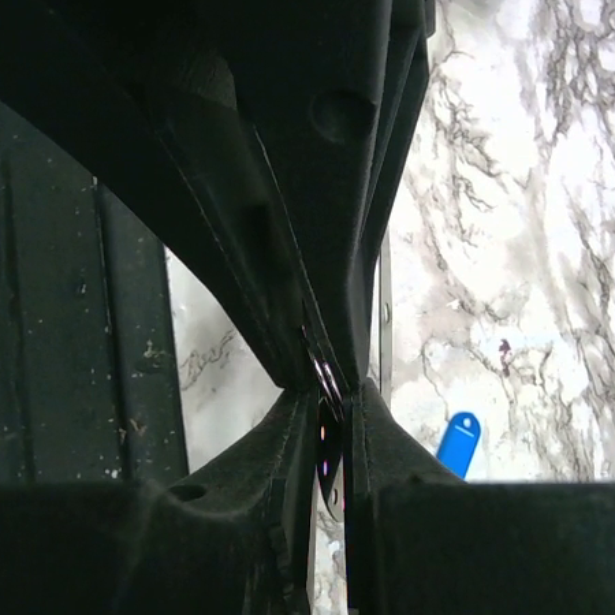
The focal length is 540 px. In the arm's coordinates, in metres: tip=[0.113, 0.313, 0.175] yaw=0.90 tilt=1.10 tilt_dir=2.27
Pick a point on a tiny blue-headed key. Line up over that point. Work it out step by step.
Tiny blue-headed key: at (455, 451)
Spot straight below the gripper: (244, 406)
Offset right in the image ≈ 0.130 m
Offset up in the image ≈ -0.028 m
Image right, in the arm's axes = (cos(yaw), sin(yaw)) = (cos(0.90), sin(0.90)) = (0.622, 0.783)
Image up, in the arm's axes = (-sin(yaw), cos(yaw)) = (-0.783, 0.622)
Move = offset right × image right + offset up × image up = 0.130 × (0.622, 0.783) + (-0.028) × (-0.783, 0.622) = (0.103, 0.084) m
Target = tip + move = (0.113, 0.313) + (0.103, 0.084) = (0.216, 0.397) m
Distance to move = √(0.103² + 0.084²) = 0.133 m
Lined up already (within 0.02 m)? 0.133 ≥ 0.02, so no
